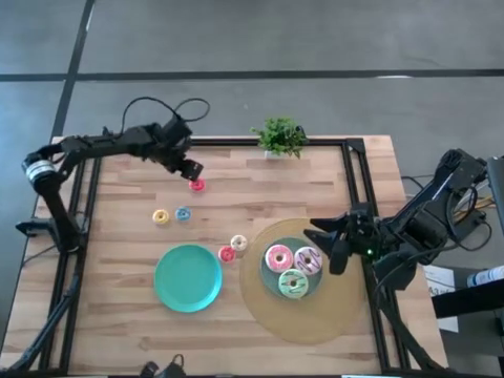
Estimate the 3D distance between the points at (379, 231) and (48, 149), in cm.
71.6
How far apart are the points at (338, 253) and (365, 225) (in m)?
0.073
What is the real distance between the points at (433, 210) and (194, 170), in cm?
57.8
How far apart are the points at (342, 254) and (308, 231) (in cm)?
10.5
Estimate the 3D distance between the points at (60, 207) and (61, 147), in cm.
17.5
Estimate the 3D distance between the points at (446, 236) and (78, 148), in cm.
73.7
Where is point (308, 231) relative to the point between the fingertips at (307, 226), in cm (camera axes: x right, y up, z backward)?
-0.6, -0.8, 2.9
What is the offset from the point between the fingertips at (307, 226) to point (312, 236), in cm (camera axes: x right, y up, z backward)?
0.2, -1.8, 3.3
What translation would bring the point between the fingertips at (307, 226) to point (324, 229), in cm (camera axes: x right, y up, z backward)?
4.2, -0.8, -0.8
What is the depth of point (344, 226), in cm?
72.8
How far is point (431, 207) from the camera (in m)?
0.620
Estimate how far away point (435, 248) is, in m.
0.609
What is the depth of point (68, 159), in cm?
71.0
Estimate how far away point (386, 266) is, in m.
0.575
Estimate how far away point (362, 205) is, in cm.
65.8
